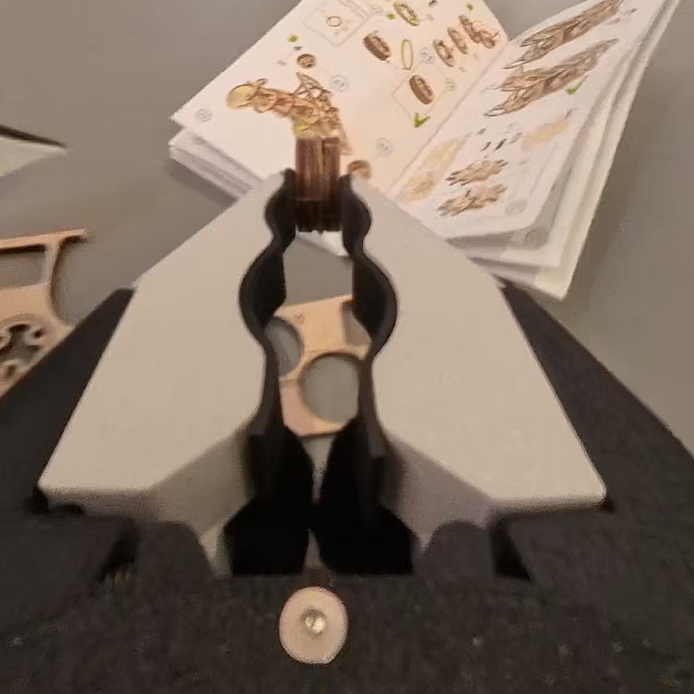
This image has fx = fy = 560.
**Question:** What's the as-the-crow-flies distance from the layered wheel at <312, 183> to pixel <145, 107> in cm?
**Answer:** 16 centimetres.

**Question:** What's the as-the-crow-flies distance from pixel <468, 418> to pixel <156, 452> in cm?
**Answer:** 4 centimetres.

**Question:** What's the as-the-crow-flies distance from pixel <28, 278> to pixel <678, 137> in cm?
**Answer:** 29 centimetres.

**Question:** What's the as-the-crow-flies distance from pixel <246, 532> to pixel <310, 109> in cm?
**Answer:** 16 centimetres.

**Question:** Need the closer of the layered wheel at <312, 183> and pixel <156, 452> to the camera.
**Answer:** Pixel <156, 452>.

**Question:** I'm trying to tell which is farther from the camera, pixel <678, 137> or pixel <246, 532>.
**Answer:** Pixel <678, 137>.

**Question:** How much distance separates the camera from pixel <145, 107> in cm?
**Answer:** 25 centimetres.

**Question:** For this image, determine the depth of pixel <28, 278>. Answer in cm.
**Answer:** 21 centimetres.

